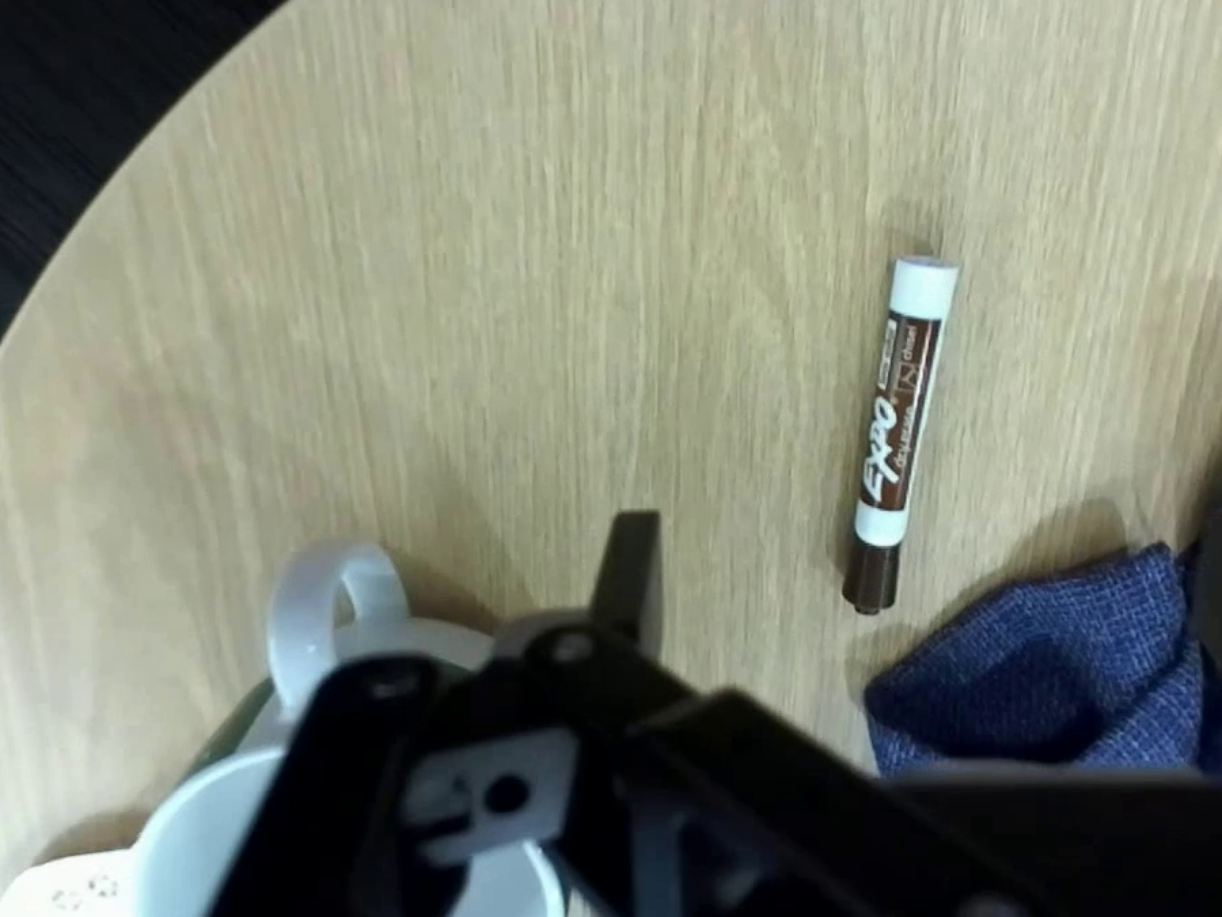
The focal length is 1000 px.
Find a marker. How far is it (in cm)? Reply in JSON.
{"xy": [900, 417], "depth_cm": 30.0}
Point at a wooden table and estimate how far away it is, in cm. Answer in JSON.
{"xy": [475, 283], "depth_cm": 30.0}
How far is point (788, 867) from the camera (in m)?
0.078
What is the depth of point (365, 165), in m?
0.287
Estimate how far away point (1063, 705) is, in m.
0.357
